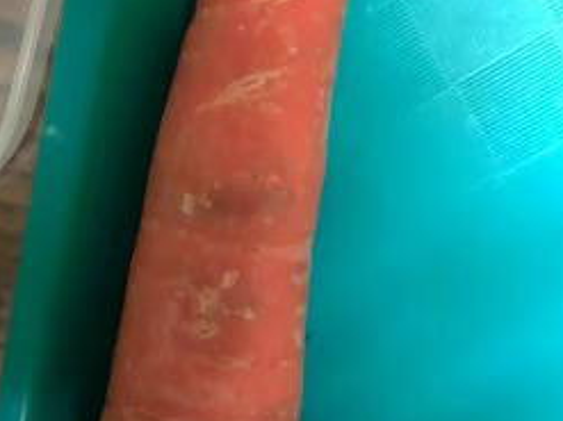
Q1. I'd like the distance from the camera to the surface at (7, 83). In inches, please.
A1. Approximately 3.5 in.

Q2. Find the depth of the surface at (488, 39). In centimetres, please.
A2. Approximately 9.3 cm.

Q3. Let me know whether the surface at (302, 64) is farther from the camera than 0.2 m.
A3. Nope.

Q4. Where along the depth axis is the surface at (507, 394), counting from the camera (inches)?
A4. Approximately 4.0 in.

